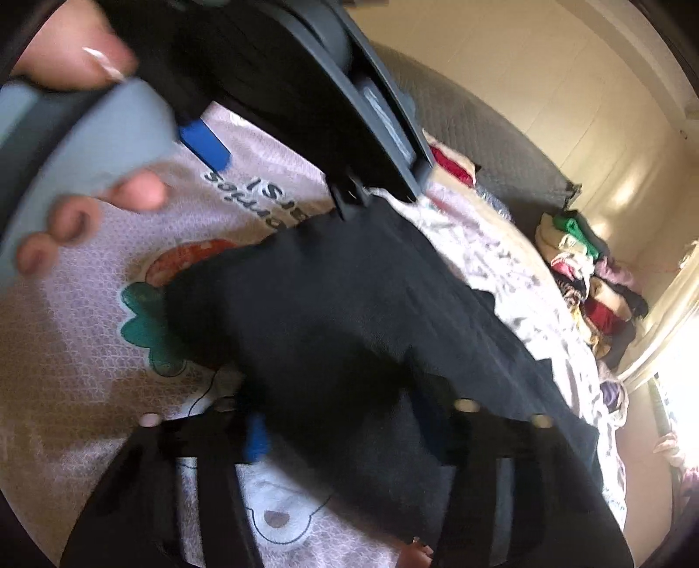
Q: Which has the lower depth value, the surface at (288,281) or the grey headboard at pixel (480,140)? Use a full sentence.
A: Looking at the surface at (288,281) and the grey headboard at pixel (480,140), what sits nearer the lens is the surface at (288,281).
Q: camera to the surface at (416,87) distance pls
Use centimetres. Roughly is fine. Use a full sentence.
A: From the lens, the surface at (416,87) is about 147 cm away.
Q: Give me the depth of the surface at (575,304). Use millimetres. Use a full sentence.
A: The distance between the lens and the surface at (575,304) is 1100 mm.
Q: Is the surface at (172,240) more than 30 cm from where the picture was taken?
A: No
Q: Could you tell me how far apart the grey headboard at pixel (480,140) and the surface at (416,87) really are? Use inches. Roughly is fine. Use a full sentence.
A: In the real scene, the grey headboard at pixel (480,140) and the surface at (416,87) are separated by 23 in, point to point.
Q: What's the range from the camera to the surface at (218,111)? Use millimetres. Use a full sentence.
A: From where the picture was taken, the surface at (218,111) is about 288 mm away.
